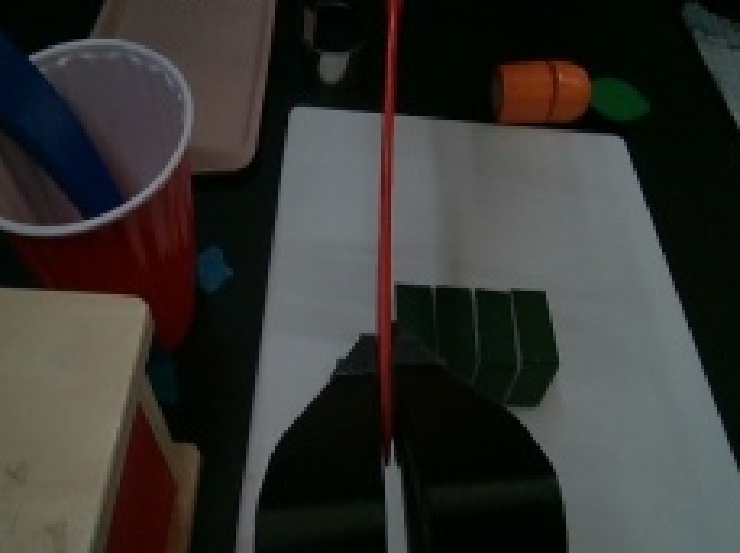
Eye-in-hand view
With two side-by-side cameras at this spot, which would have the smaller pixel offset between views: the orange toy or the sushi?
The orange toy
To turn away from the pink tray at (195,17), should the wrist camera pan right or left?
Right
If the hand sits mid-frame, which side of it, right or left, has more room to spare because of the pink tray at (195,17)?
Right
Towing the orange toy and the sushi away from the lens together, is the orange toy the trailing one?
No
